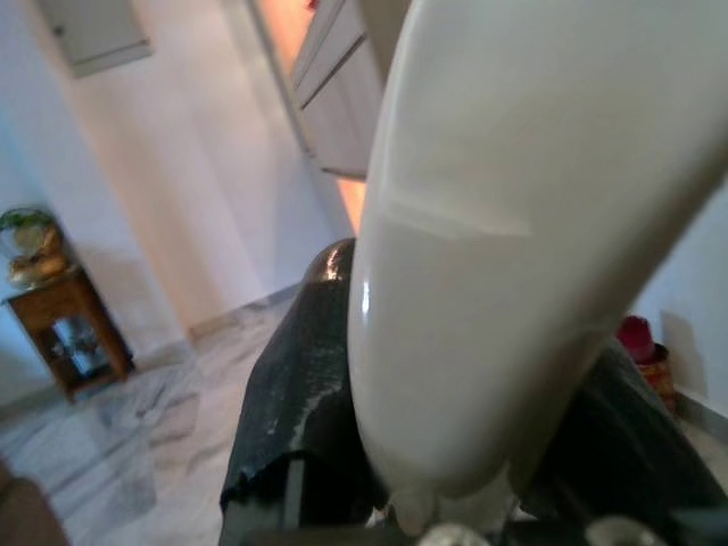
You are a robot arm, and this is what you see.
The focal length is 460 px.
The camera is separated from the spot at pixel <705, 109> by 1.9 in.
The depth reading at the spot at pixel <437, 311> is 2.4 in.
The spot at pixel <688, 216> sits 2.2 in from the camera.
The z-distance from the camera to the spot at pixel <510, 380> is 2.4 in.
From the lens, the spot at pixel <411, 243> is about 2.4 in away.
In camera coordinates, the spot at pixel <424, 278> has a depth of 2.4 in.
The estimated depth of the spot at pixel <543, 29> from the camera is 2.0 in.
